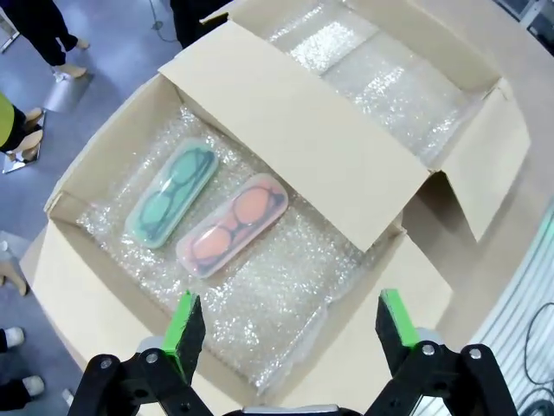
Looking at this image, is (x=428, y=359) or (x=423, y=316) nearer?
(x=428, y=359)

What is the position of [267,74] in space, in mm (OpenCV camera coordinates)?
(-11, -175, 370)

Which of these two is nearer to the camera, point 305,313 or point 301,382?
point 301,382

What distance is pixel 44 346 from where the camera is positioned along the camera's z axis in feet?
4.088

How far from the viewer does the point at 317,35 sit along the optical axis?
19.15 inches

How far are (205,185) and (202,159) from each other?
0.039 metres

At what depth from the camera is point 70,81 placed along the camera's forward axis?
62.41 inches

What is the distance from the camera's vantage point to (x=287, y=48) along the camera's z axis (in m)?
0.477

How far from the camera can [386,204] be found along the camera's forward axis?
12.98 inches

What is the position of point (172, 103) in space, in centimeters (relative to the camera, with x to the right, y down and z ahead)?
(-16.1, -16.9, 44.9)

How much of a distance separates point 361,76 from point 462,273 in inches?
13.68

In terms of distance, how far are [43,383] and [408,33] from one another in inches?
82.75

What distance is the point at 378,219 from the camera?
331 mm

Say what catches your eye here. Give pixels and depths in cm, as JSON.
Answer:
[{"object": "mint green eyeglass case", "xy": [171, 194], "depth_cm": 41.5}, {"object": "pale pink eyeglass case", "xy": [232, 224], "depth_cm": 42.8}]

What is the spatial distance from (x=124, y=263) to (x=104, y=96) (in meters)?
1.555

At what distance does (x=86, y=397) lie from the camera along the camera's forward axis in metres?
0.069

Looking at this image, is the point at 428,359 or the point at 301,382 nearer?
the point at 428,359

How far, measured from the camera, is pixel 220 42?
38.4 centimetres
